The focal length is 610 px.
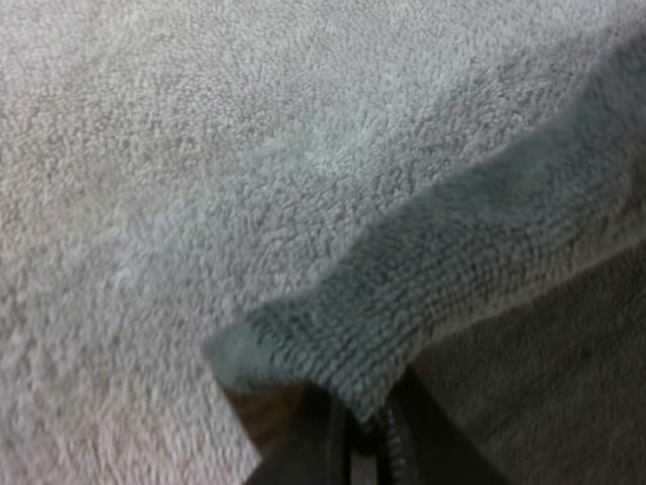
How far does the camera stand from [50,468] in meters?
0.16

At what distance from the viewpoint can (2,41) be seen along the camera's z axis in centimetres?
17.8
